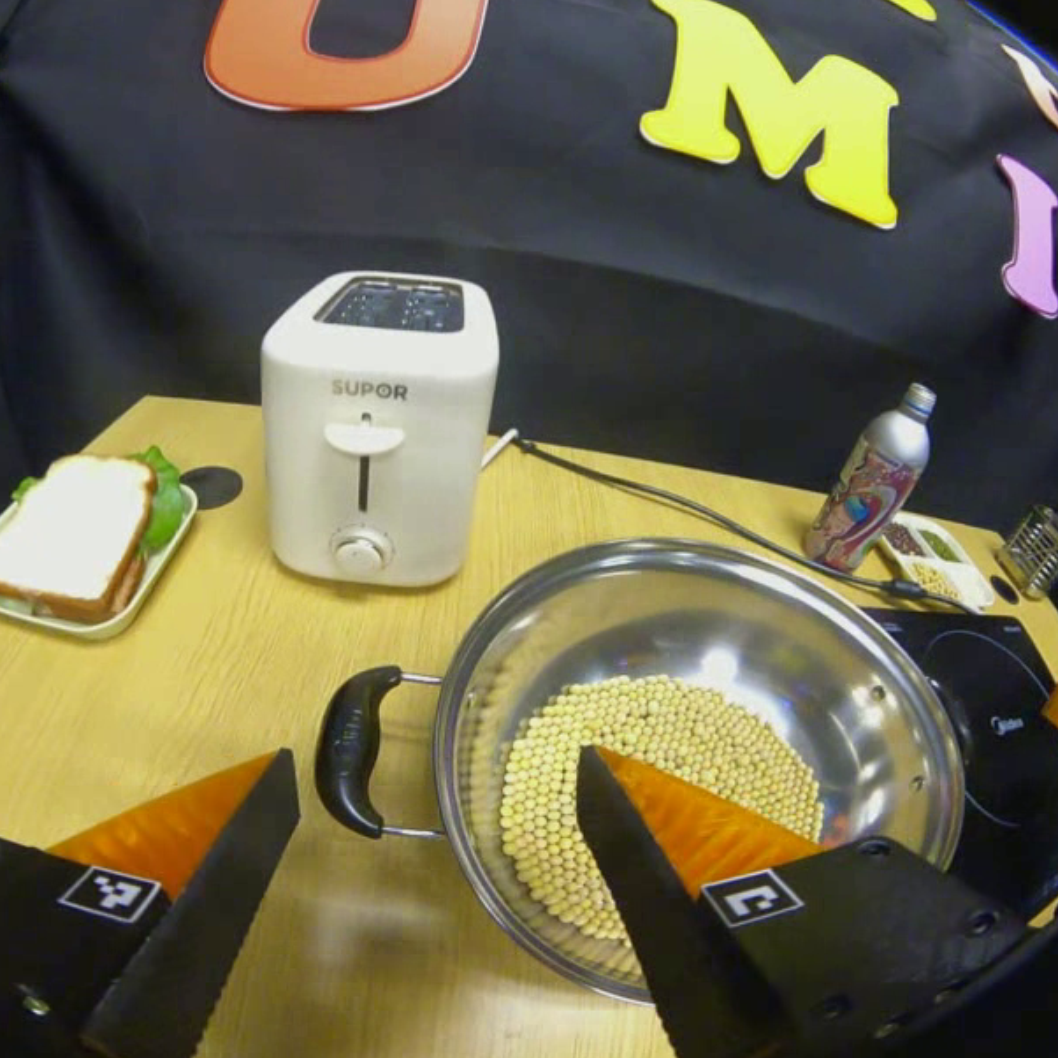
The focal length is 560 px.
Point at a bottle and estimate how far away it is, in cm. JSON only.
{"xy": [876, 480], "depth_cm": 35.1}
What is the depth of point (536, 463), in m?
0.48
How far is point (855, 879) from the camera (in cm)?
5.9
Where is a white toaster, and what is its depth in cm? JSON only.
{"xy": [384, 340], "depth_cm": 25.7}
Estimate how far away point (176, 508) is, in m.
0.32
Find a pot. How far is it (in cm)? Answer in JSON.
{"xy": [642, 608], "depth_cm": 28.1}
